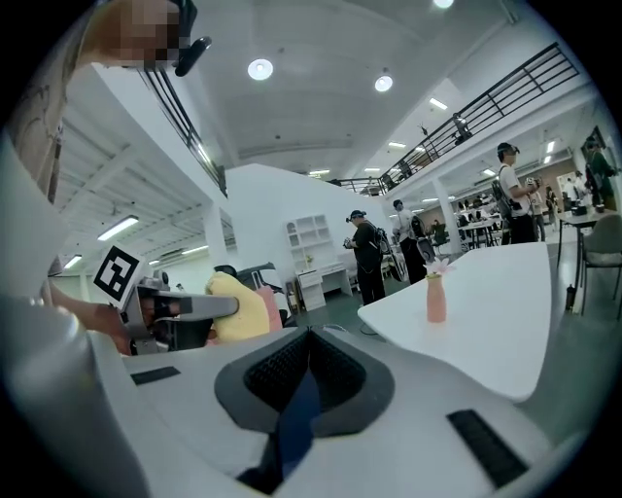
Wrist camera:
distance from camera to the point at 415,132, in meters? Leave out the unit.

4.09

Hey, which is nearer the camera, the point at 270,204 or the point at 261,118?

point at 270,204

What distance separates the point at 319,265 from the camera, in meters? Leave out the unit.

3.17

